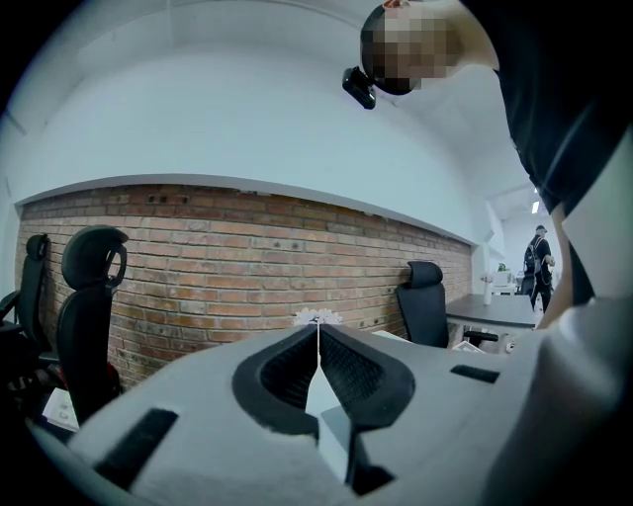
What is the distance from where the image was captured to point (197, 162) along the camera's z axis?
44.8cm

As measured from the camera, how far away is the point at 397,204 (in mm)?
815

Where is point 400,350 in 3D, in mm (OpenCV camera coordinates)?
(45, 53, 65)

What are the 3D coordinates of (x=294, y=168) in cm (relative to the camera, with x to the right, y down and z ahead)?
(-9.5, -36.5, 59.5)

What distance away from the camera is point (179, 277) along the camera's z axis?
1.634 feet

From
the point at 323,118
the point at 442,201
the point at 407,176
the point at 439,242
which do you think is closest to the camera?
the point at 323,118

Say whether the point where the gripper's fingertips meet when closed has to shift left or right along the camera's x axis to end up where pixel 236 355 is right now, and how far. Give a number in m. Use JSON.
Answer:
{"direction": "left", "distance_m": 0.049}

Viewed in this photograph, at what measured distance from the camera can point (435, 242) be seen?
1193 millimetres

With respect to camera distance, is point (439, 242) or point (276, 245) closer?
point (276, 245)

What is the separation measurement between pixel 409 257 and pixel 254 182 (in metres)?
1.10

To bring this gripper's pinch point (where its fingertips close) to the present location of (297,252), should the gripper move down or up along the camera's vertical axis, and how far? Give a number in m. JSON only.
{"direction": "up", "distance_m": 0.052}

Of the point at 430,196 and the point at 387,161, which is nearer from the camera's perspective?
the point at 387,161

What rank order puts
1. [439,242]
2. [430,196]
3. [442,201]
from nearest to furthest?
[430,196] → [442,201] → [439,242]

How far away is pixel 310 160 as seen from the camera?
629 mm

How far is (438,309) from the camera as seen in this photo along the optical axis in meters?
0.86

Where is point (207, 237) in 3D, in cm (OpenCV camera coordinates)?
(-47.2, -6.3, 56.3)

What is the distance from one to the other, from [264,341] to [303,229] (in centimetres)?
66.8

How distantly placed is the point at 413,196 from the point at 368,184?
434 millimetres

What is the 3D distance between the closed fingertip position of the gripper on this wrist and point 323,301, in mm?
638

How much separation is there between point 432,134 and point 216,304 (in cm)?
278.7

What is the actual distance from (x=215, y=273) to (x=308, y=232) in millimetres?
464

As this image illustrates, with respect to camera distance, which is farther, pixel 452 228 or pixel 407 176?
pixel 452 228

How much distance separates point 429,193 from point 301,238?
113.5 centimetres

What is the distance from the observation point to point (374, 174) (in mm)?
775

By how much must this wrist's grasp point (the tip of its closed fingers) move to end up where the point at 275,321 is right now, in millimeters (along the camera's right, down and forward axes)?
(-190, 260, 513)

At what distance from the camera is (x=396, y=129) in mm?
986

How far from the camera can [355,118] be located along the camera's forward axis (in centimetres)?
80.8
